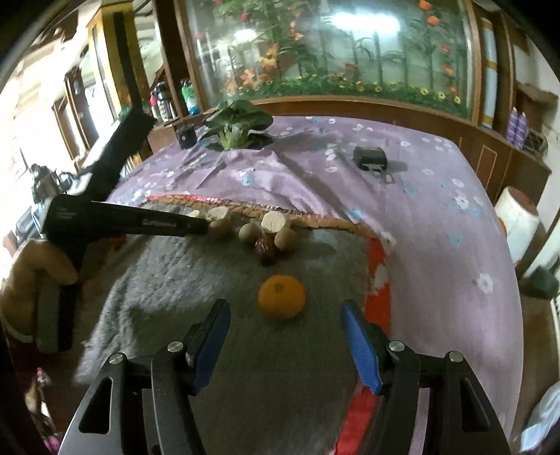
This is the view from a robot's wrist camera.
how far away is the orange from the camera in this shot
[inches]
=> 5.6 in
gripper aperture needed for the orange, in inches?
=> 1.4 in
